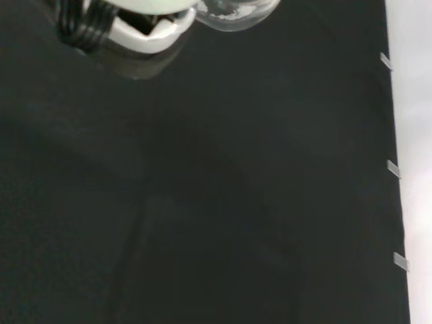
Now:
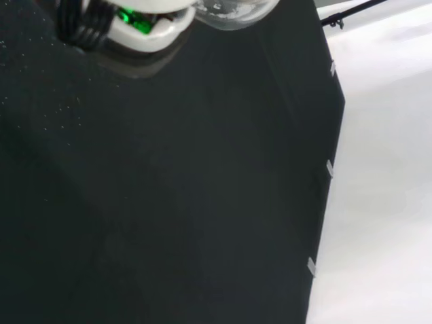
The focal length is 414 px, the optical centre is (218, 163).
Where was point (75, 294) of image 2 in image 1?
[132, 262]
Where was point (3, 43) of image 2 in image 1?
out of view
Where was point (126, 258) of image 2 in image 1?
[174, 215]
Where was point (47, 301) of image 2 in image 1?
[104, 276]
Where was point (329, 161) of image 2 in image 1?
[382, 54]
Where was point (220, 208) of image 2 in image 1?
[264, 140]
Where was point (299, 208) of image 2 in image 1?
[360, 113]
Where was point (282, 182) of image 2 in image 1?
[329, 92]
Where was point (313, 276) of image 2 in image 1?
[397, 178]
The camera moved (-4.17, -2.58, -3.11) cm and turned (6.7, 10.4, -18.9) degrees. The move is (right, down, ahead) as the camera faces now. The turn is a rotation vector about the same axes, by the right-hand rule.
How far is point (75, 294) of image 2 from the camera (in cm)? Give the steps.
Same point in image 1: (132, 262)
Lens distortion: small
Without the rotation = (132, 262) rotated by (-6.7, -10.4, 18.9) degrees = (7, 272)
Shift in x = 7 - 75 = -68 px
Pixels from centre = 7 - 218 = -211 px
Depth = (focal length * move right - pixels from centre * move ahead) / shift = (414 * (-4.17) - (-211) * (-3.11)) / (-68) = (-1726.38 - 656.21) / (-68) = -2382.59 / (-68) = 35.0 cm
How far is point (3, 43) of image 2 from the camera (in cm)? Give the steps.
Same point in image 1: out of view, so can't triangulate
Depth: about 30.8 cm
